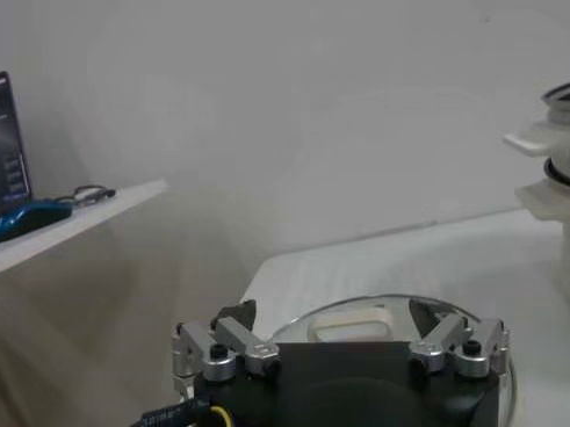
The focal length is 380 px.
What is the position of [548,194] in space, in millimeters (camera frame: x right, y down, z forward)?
(244, -18, 334)

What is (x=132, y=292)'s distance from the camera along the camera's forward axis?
89.8cm

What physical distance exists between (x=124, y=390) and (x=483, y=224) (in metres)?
0.94

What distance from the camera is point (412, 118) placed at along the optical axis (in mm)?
651

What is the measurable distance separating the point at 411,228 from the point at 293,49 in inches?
15.20

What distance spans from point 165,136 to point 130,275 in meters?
0.34

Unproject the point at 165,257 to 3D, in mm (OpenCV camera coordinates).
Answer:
(-258, 95, 848)

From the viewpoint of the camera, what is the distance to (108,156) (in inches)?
31.64

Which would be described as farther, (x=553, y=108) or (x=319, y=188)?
(x=319, y=188)

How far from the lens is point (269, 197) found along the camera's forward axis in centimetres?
75.3

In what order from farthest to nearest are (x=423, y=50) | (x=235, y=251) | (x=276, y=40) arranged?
1. (x=235, y=251)
2. (x=276, y=40)
3. (x=423, y=50)

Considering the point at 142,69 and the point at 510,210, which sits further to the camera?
the point at 142,69

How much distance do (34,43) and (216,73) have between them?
368mm

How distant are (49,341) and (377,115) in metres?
0.97

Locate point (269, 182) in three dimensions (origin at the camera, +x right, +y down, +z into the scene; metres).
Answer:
(-0.028, -0.059, 0.744)

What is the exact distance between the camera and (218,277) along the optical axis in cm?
83.4

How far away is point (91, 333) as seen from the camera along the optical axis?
96.4cm

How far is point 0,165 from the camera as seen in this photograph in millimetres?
737

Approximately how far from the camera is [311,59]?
0.66m

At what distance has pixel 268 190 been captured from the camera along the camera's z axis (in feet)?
2.46

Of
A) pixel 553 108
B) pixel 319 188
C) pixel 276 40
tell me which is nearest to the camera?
pixel 553 108

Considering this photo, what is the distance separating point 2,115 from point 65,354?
603 millimetres

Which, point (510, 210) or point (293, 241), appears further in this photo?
point (293, 241)
